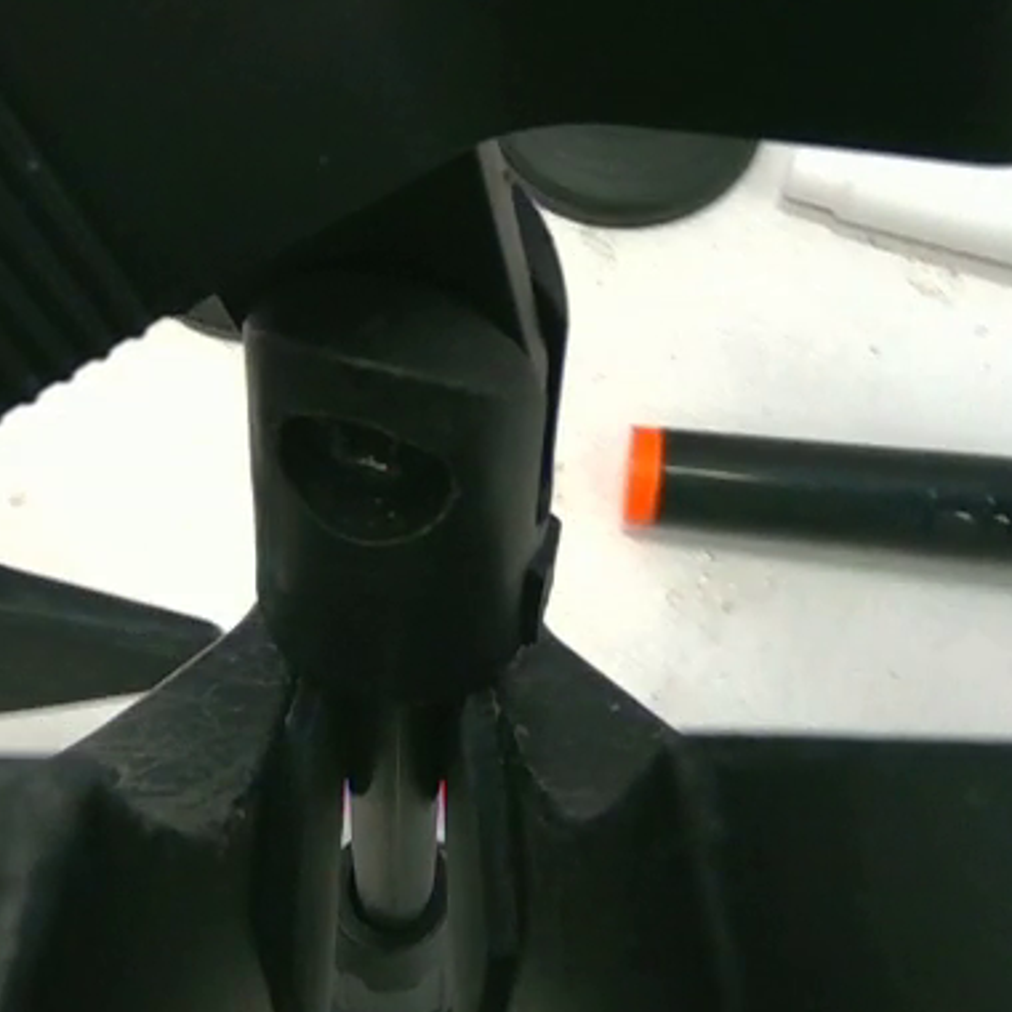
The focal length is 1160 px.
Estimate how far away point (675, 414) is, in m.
0.411
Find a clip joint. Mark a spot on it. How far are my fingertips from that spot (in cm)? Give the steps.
Where the fingertips would meet: pixel (394, 563), depth ≈ 14.9 cm
Clip joint: pixel (387, 467), depth ≈ 9.1 cm
Ahead = object depth - fingertip depth = 9.1 - 14.9 = -5.8 cm
Right of the fingertips ≈ 0.1 cm
Down from the fingertips ≈ -1.5 cm
Straight-line distance = √(ahead² + right² + down²) = √((-5.8)² + 0.1² + (-1.5)²) = 6.0 cm
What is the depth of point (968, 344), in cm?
41.2
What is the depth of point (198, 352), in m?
0.429
